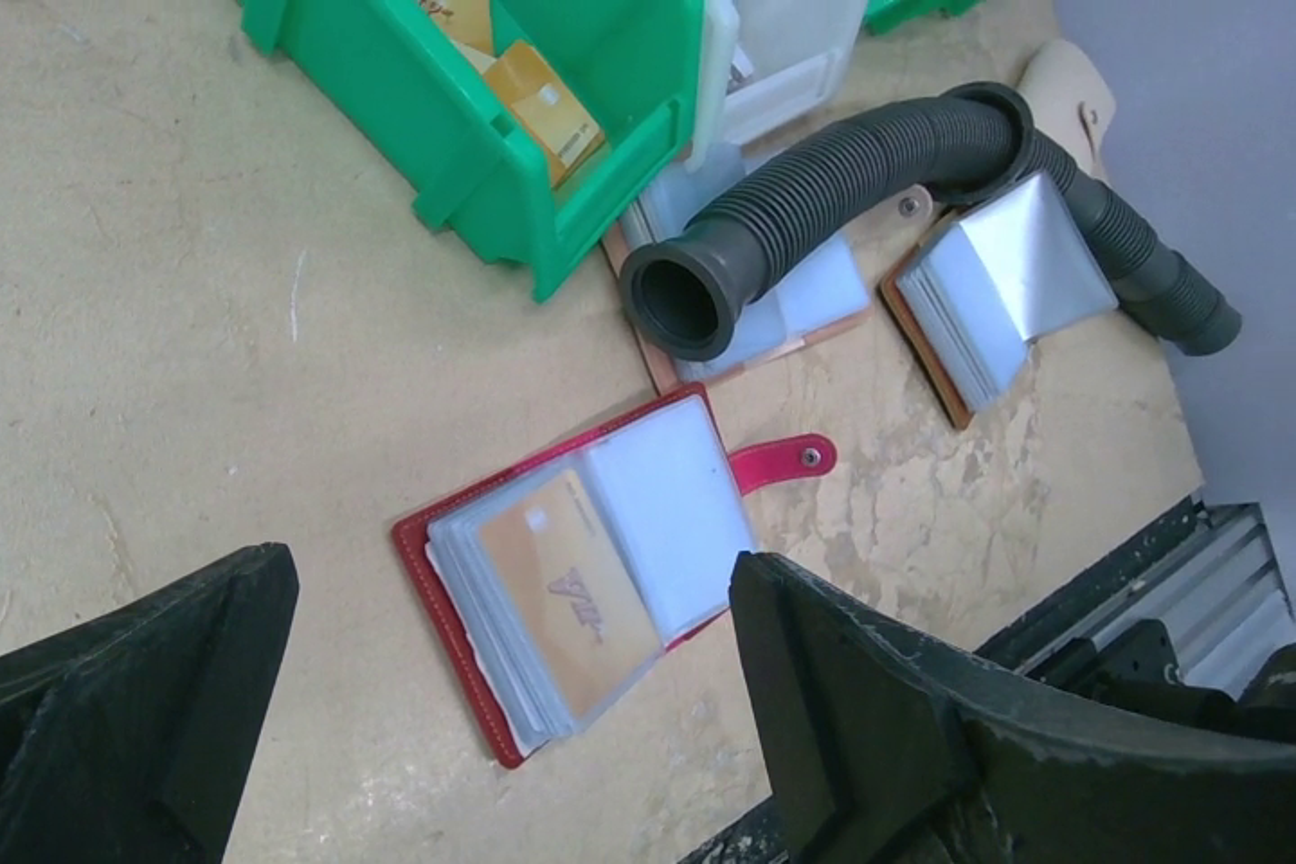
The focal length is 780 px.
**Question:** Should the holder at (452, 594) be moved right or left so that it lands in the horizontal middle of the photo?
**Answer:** right

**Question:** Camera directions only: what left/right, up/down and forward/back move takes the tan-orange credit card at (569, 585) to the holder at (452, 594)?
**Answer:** left: 4.5 cm, down: 0.0 cm, back: 1.5 cm

